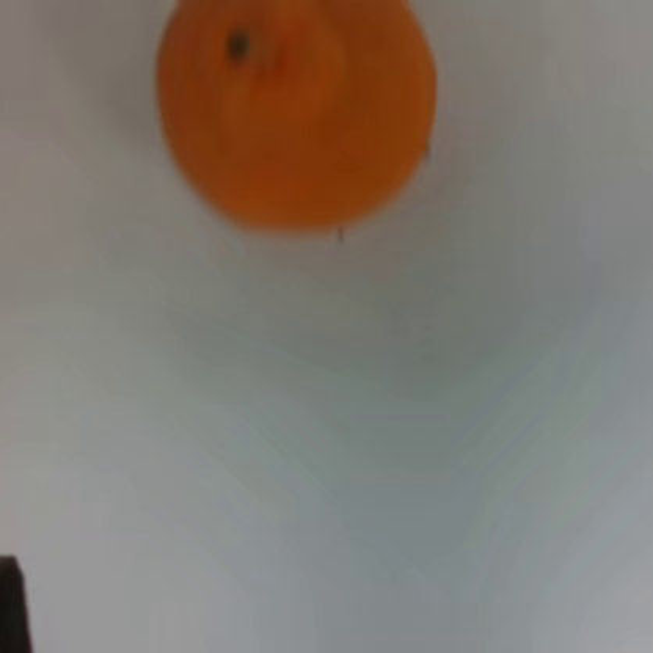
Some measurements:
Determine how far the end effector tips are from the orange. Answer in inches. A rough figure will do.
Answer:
About 7in
